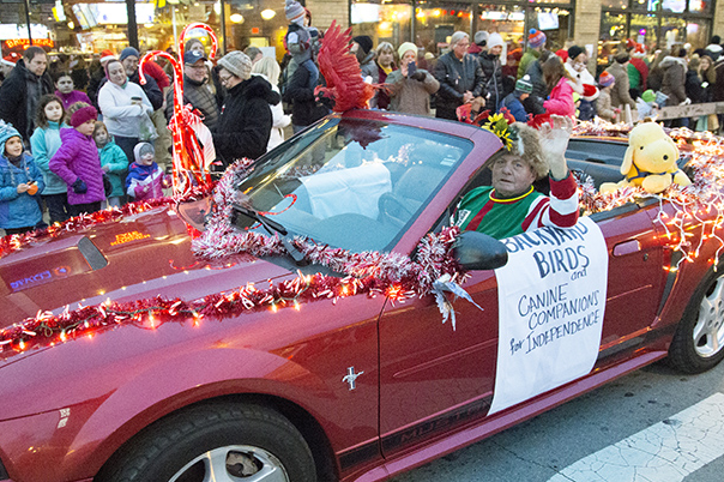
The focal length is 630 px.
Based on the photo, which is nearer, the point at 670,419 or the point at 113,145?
the point at 670,419

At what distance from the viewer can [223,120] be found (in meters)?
5.51

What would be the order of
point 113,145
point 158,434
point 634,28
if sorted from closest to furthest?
point 158,434
point 113,145
point 634,28

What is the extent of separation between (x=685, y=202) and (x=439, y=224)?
170cm

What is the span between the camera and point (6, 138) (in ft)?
17.3

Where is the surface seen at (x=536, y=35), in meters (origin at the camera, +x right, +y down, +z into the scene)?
(2.71, -3.19, 9.86)

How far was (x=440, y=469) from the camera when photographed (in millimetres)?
2993

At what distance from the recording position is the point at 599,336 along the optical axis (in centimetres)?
313

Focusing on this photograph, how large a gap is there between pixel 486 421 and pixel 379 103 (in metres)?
3.54

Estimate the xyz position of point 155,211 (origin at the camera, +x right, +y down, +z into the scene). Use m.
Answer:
(-1.12, -0.16, 3.44)

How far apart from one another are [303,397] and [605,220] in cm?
183

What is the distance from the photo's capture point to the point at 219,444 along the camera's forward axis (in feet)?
6.92

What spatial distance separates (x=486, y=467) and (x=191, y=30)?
355 cm

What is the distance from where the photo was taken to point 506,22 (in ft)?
49.8

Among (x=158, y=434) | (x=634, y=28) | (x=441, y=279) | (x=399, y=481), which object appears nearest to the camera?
(x=158, y=434)

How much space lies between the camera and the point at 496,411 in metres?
2.82

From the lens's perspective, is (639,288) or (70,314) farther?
(639,288)

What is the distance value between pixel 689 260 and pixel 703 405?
2.73 ft

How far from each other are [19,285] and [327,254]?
4.05 feet

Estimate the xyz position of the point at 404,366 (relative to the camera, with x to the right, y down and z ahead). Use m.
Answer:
(0.17, 0.49, 2.46)

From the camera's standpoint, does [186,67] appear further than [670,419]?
Yes

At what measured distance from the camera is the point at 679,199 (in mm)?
3504

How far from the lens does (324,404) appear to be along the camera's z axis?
2.29m
